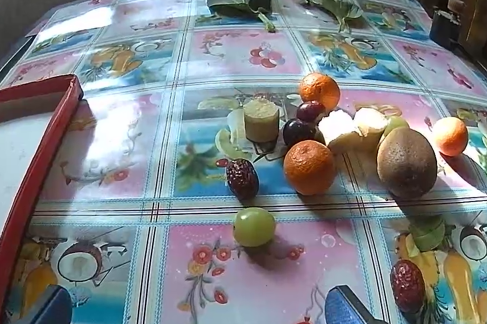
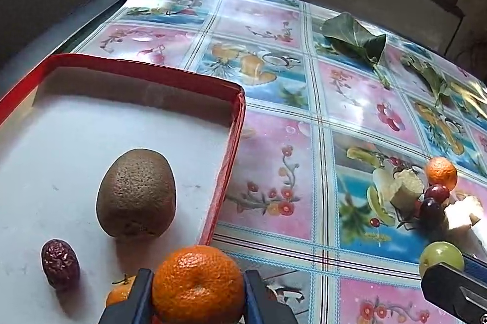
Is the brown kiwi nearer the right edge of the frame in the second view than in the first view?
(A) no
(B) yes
A
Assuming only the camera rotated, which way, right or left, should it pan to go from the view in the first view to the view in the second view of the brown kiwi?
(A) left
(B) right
B
